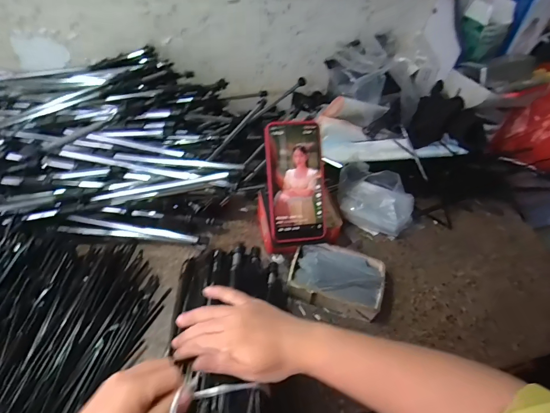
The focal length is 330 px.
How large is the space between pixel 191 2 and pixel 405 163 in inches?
19.96

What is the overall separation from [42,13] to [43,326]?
1.758 feet

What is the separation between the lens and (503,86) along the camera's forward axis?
0.64 meters

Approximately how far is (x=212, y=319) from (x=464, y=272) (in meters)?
0.40

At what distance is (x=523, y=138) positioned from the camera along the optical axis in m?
0.77

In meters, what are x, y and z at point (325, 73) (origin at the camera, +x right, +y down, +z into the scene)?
(0.120, -0.317, 0.797)

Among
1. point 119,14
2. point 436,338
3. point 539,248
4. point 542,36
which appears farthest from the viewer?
point 542,36

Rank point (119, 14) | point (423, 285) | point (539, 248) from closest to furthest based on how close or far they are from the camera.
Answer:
point (423, 285), point (539, 248), point (119, 14)

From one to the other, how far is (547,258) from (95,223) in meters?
0.73

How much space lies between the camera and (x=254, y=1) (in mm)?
649

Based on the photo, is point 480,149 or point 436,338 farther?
point 480,149

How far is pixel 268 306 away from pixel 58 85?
54.9 cm

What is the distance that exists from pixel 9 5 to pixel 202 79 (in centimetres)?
33.7

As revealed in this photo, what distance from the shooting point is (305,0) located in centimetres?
67.4

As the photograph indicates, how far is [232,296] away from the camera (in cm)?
36.9

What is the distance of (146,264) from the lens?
492mm

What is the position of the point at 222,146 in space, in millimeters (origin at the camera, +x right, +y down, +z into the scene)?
(-94, -108, 602)

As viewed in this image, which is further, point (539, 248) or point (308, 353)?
point (539, 248)

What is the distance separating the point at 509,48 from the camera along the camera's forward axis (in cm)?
78.0

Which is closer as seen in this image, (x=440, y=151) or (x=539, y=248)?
(x=539, y=248)

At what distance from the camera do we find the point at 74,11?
60.2 centimetres

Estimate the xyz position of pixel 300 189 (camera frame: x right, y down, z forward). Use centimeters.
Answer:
(3.6, -2.4, 46.5)

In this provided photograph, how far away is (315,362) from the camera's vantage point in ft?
1.04
